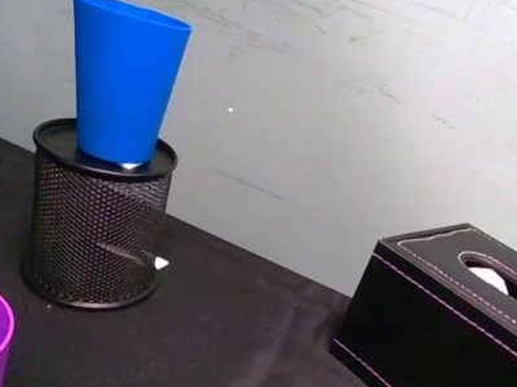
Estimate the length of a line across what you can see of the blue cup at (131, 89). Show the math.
True span ≈ 5.1 cm
Opposite edges: (75, 74), (169, 100)
Apparent span = √((169 − 75)² + (100 − 74)²) = 98 px
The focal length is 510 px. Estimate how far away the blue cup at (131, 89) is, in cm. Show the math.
Depth = focal length × true span / apparent span = 510 × 5.1 / 98 = 26.5 cm
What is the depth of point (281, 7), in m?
0.620
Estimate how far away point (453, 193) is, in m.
0.633
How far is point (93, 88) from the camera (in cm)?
27.2
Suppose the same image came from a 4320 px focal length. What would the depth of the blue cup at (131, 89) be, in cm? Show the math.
Depth = focal length × true span / apparent span = 4320 × 5.1 / 98 = 224.8 cm
